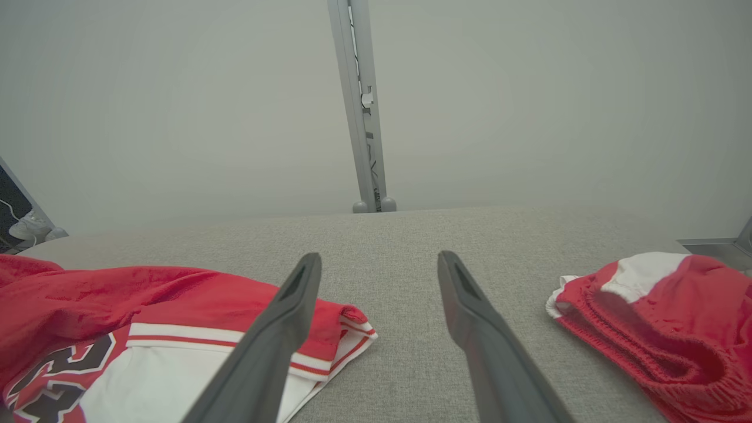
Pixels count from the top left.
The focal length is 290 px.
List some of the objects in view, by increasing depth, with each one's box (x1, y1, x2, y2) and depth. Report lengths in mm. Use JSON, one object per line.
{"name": "folded red cloth", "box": [0, 255, 377, 423], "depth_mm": 208}
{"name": "gray metal post", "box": [328, 0, 396, 213], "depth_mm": 543}

